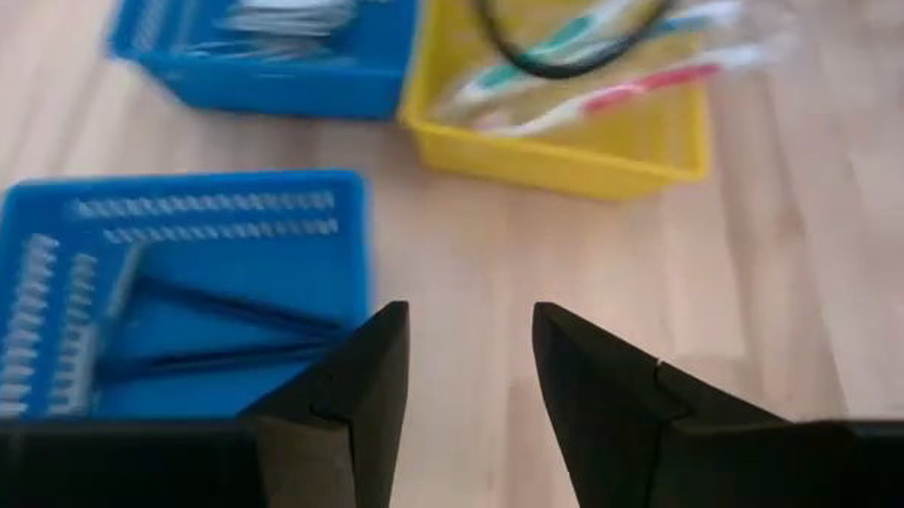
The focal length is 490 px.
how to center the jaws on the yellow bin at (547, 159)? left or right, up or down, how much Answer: Right: 0.049 m / up: 0.012 m.
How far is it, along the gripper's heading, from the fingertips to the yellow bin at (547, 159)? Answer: 0.151 m.
